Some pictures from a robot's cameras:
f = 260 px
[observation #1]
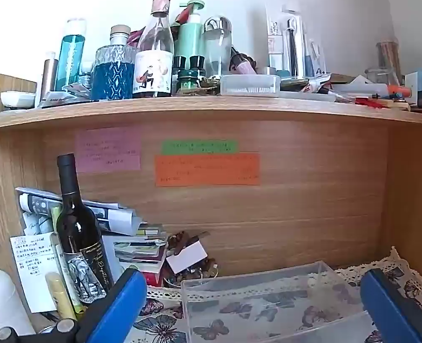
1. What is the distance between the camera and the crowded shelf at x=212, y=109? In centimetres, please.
28
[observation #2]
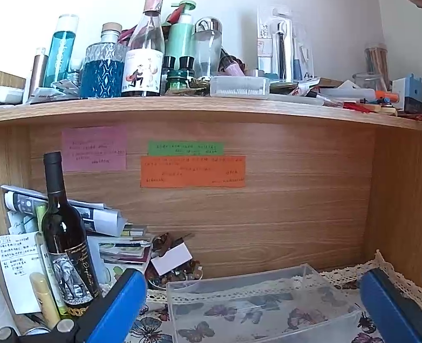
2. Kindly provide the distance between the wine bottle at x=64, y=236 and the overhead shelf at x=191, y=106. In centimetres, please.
24
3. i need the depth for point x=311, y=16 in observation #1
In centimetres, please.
48
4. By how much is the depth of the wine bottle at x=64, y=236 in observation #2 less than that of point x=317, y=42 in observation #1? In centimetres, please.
13
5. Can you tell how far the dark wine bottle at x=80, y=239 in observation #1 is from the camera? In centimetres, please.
32
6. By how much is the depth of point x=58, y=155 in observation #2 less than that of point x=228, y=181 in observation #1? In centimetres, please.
20
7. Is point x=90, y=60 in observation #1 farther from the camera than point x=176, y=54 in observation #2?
yes
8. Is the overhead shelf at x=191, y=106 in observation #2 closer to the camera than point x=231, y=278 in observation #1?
yes
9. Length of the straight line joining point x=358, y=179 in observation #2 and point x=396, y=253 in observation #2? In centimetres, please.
20
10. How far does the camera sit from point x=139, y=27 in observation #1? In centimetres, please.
47
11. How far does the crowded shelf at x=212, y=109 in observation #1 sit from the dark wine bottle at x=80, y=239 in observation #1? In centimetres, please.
25
